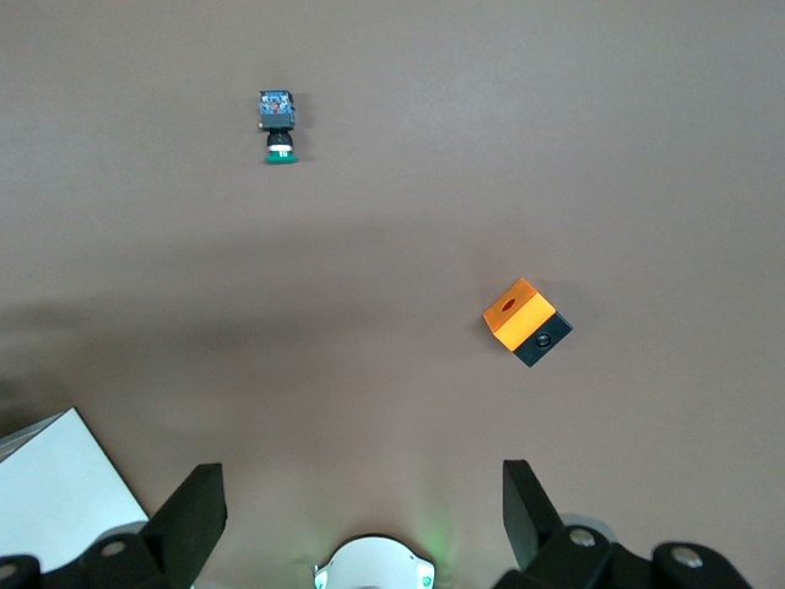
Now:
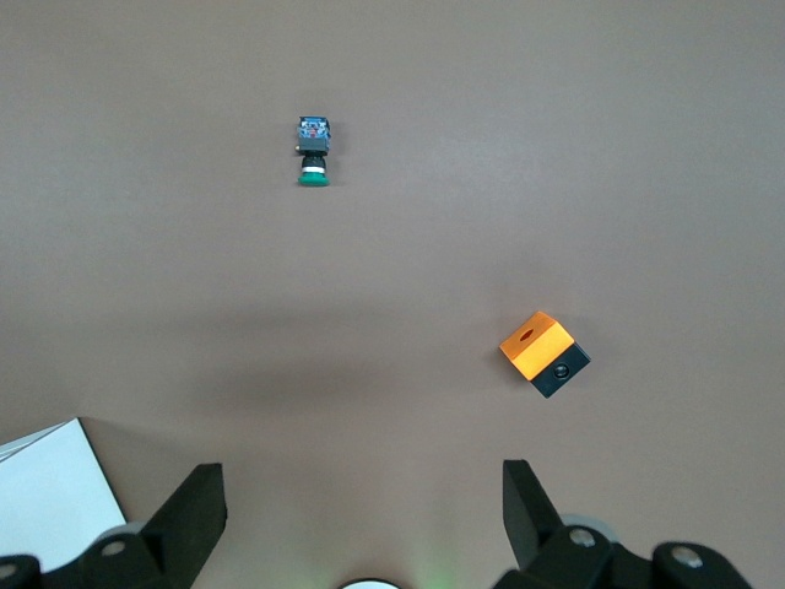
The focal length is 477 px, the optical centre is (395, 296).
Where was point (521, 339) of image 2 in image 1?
[504, 309]
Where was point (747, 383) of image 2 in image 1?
[731, 337]
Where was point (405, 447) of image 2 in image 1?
[395, 415]
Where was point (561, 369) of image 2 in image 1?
[543, 339]
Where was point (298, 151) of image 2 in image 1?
[262, 128]
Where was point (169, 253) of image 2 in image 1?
[142, 241]
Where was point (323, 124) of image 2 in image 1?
[285, 98]
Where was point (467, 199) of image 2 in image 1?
[443, 167]
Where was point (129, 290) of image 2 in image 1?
[106, 280]
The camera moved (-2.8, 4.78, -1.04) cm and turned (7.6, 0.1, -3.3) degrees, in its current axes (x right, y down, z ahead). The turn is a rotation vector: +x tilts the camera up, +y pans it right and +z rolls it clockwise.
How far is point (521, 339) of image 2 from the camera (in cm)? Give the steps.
Same point in image 1: (504, 309)
Lens distortion: small
Corrected for the turn = (504, 309) rotated by (-7.6, -0.1, 3.3) degrees = (502, 379)
Shift in y = 379 - 339 = 40 px
Pixels from centre = 379 - 296 = 83 px
Depth = (focal length * move down - pixels from centre * move ahead) / shift = (477 * 4.78 - 83 * (-1.04)) / 40 = (2280.06 - (-86.32)) / 40 = 2366.38 / 40 = 59.2 cm
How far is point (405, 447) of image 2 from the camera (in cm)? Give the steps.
Same point in image 1: (395, 415)
Lens distortion: small
Corrected for the turn = (395, 415) rotated by (-7.6, -0.1, 3.3) degrees = (385, 485)
Shift in y = 485 - 447 = 38 px
Pixels from centre = 485 - 296 = 189 px
Depth = (focal length * move down - pixels from centre * move ahead) / shift = (477 * 4.78 - 189 * (-1.04)) / 38 = (2280.06 - (-196.56)) / 38 = 2476.62 / 38 = 65.2 cm
